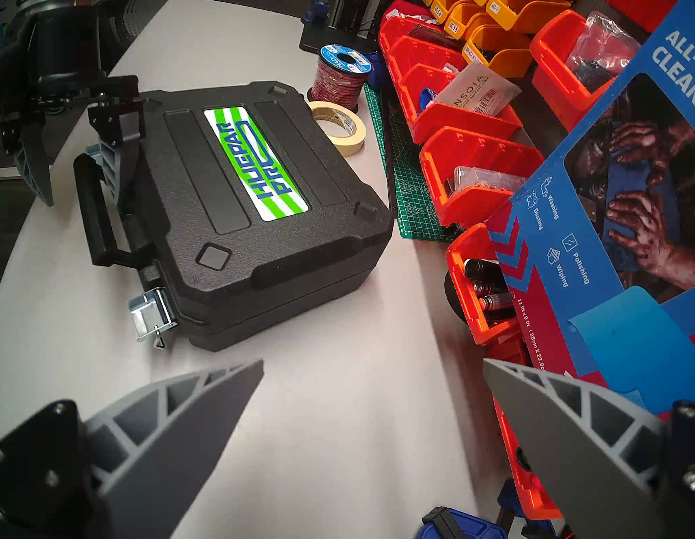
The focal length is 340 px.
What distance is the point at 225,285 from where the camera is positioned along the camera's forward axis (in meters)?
0.237

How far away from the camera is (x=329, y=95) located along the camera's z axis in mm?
566

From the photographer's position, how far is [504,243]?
0.253 metres

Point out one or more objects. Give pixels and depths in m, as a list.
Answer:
- tool box (249, 204): 0.281 m

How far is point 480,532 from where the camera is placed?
0.261 metres

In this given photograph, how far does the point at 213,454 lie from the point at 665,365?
19.6 centimetres

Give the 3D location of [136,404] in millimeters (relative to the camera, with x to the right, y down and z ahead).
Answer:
(-47, 30, 69)

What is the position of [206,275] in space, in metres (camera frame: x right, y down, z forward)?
(-0.100, 0.004, 0.236)

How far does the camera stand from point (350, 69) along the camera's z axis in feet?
1.728

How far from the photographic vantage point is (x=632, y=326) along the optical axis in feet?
0.490

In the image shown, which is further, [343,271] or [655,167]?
[343,271]

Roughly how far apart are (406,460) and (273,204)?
273mm

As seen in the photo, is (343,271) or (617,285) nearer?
(617,285)

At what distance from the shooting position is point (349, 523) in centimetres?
26.5

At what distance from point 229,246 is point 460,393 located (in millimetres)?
293

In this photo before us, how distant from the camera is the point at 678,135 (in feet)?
0.402

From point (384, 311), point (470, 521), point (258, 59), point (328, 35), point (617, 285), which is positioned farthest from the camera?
point (328, 35)

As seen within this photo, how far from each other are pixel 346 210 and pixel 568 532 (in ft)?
1.356
